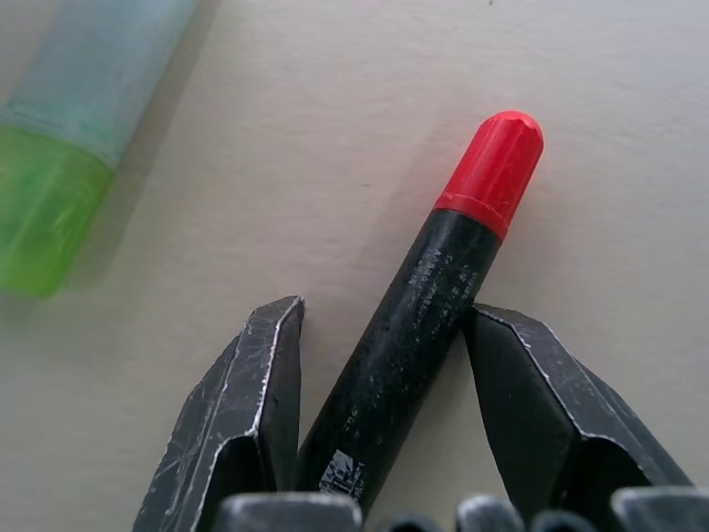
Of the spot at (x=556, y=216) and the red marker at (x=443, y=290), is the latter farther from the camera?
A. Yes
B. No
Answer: B.
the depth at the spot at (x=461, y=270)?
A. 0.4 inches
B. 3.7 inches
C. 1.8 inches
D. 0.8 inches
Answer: B.
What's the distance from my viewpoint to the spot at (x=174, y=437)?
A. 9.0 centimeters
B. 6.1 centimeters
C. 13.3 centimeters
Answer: B.
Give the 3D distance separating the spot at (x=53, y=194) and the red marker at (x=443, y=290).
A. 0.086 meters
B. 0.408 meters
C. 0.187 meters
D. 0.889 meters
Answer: A.
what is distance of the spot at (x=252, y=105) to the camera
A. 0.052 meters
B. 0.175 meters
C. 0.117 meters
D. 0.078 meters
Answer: C.
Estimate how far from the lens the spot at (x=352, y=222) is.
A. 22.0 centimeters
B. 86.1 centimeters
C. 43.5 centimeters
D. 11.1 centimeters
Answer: D.
